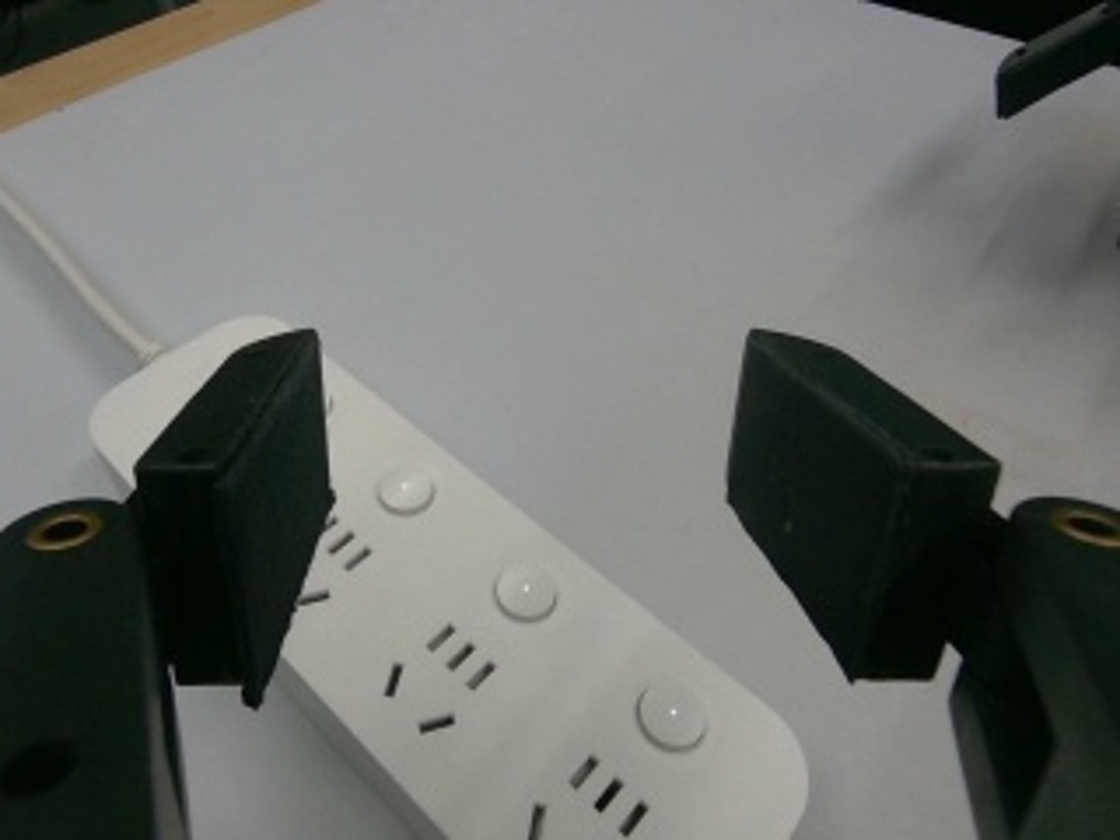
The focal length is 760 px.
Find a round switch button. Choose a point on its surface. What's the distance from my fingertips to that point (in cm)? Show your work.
Where the fingertips would meet: at (547, 433), depth ≈ 11.2 cm
Round switch button: at (673, 708), depth ≈ 16.5 cm
Ahead = object depth − fingertip depth = 16.5 − 11.2 = 5.3 cm
Right of the fingertips ≈ 3.2 cm
Down from the fingertips ≈ 6.1 cm
Total distance = √(ahead² + right² + down²) = √(5.3² + 3.2² + 6.1²) = 8.7 cm
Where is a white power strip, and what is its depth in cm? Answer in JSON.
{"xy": [533, 719], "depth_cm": 16.5}
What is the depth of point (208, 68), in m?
0.42
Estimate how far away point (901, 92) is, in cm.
40.5
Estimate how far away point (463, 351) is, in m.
0.28
